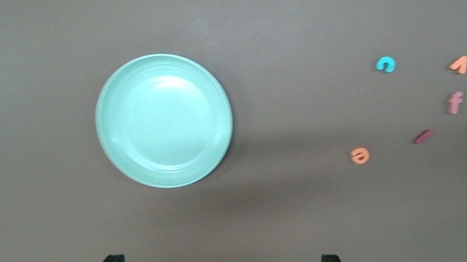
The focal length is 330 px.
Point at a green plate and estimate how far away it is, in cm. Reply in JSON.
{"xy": [166, 118], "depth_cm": 50.2}
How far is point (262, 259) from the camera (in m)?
0.546
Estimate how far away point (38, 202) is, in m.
0.532
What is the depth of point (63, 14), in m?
0.481
